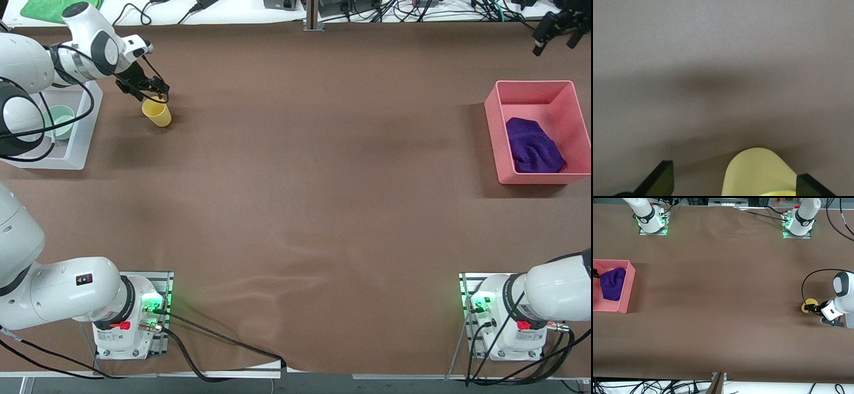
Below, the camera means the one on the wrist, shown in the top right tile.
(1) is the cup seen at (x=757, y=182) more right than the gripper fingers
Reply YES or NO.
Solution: YES
